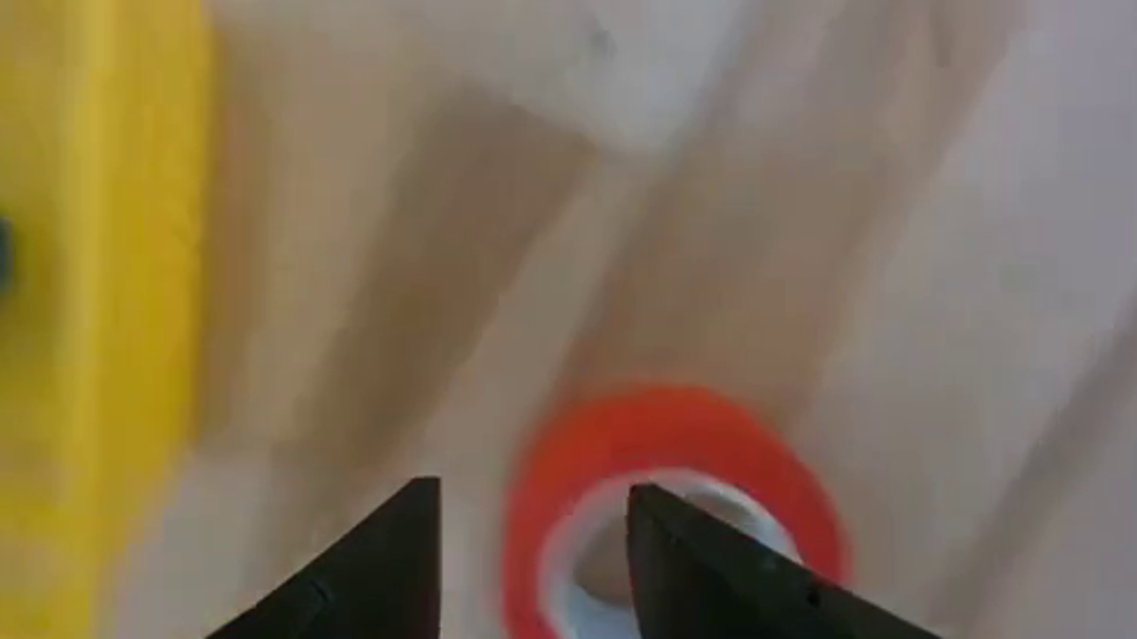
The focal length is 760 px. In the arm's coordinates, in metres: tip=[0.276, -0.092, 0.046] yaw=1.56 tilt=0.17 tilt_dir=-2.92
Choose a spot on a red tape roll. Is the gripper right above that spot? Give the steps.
Red tape roll: pixel (665, 434)
Going straight down, the gripper lands at: (527, 438)
Offset right in the image ≈ 0.025 m
Offset up in the image ≈ 0.004 m
Image right, in the arm's axes = (cos(yaw), sin(yaw)) = (cos(1.56), sin(1.56)) = (0.011, 1.000)
Image up, in the arm's axes = (-sin(yaw), cos(yaw)) = (-1.000, 0.011)
Move = offset right · image right + offset up · image up = 0.025 · (0.011, 1.000) + 0.004 · (-1.000, 0.011) = (-0.004, 0.025) m
Target = tip + move = (0.276, -0.092) + (-0.004, 0.025) = (0.272, -0.067) m
Distance to move = √((-0.004)² + 0.025²) = 0.025 m
Lined up (within 0.02 m)? 0.025 ≥ 0.02, so no
